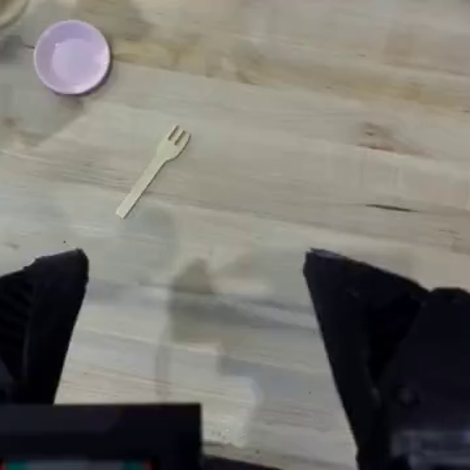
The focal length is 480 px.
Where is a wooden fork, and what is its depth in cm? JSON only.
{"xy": [175, 142], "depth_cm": 49.2}
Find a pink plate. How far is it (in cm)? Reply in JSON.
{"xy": [73, 47], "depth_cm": 50.1}
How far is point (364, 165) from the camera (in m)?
0.490
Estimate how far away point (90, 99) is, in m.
0.501
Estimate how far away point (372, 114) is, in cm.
49.4
